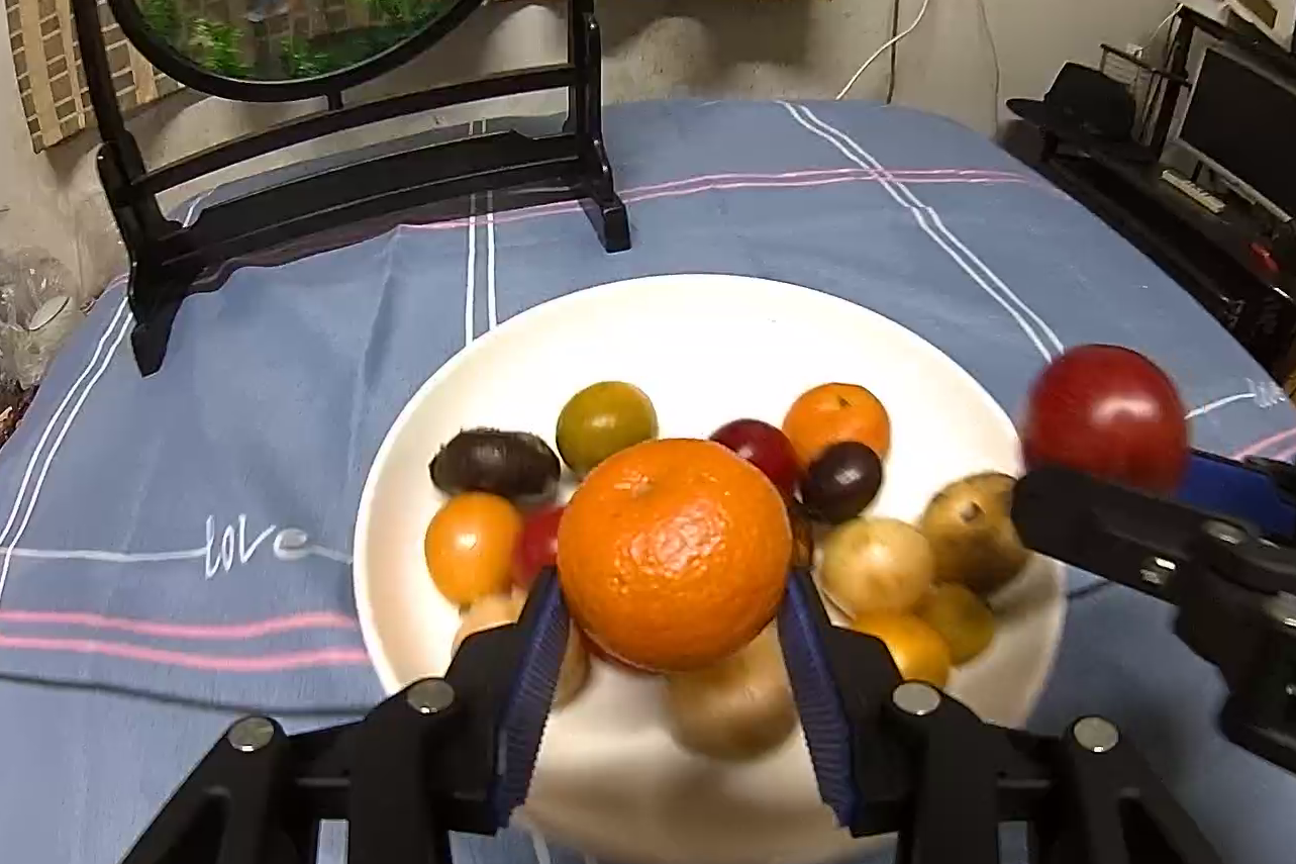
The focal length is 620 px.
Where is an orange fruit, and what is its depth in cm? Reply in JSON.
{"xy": [673, 535], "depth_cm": 10.3}
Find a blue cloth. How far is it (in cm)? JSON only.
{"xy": [152, 571], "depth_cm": 20.1}
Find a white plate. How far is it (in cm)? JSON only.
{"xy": [718, 347], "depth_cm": 29.0}
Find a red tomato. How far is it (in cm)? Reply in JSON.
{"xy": [1105, 415], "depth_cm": 10.1}
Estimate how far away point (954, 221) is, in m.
0.404
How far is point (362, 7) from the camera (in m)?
0.289
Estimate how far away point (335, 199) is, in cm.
36.5
